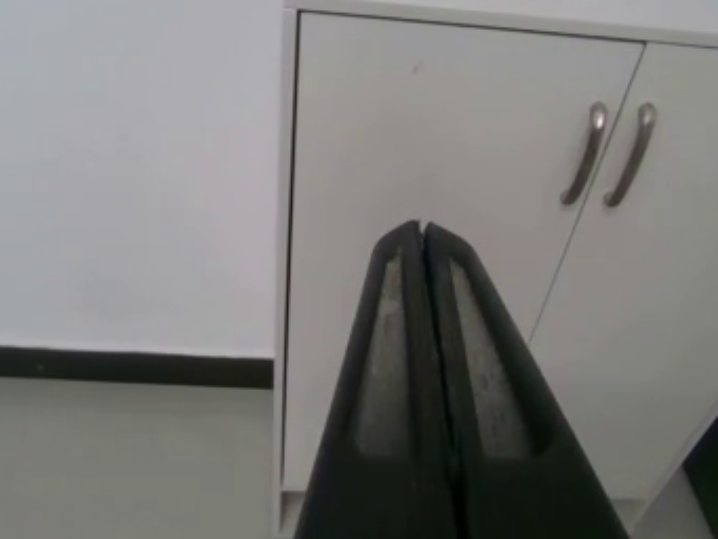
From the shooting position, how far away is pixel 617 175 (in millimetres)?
396

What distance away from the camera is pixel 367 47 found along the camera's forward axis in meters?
0.332

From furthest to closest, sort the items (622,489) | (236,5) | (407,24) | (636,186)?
(622,489)
(236,5)
(636,186)
(407,24)

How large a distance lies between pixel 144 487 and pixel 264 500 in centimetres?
12.5

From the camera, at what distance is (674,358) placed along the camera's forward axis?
1.696 feet

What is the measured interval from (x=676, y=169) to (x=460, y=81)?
0.147m

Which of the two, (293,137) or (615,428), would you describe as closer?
(293,137)

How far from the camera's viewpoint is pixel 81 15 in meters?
0.526

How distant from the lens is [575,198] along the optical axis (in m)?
0.397

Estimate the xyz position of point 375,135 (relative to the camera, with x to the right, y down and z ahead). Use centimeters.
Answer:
(0.9, -7.1, 36.5)

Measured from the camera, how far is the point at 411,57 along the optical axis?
338mm

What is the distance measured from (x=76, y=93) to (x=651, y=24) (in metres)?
0.440

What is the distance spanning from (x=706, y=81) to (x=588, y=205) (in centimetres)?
9.1

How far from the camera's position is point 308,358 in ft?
1.592

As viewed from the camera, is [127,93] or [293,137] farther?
[127,93]

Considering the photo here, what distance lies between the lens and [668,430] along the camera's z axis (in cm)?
58.0

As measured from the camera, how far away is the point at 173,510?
70.2 centimetres

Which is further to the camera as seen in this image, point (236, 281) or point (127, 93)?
point (236, 281)

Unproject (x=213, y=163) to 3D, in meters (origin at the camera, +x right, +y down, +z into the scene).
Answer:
(-0.129, -0.094, 0.613)

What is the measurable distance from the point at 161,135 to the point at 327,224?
0.261m

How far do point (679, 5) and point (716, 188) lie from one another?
111 millimetres

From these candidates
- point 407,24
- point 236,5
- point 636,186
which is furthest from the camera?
point 236,5

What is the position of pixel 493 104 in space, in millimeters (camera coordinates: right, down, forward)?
(70, -86, 359)
